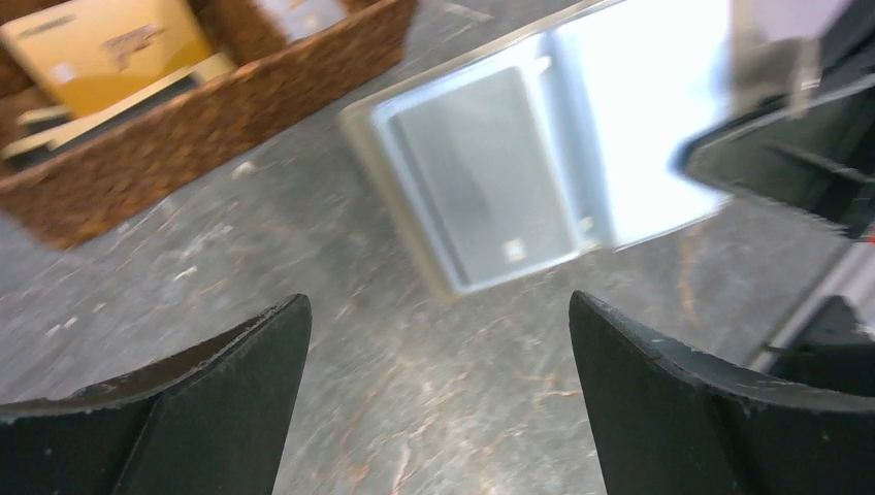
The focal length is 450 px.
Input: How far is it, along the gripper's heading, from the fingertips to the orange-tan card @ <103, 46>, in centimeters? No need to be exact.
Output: 16
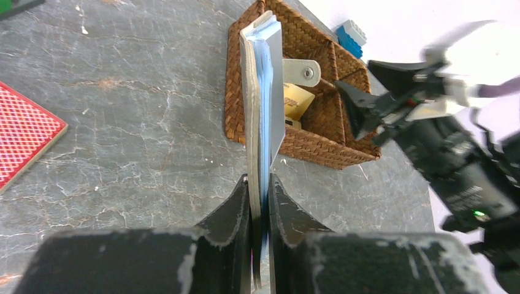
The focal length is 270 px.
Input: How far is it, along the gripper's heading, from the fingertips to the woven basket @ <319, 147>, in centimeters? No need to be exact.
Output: 15
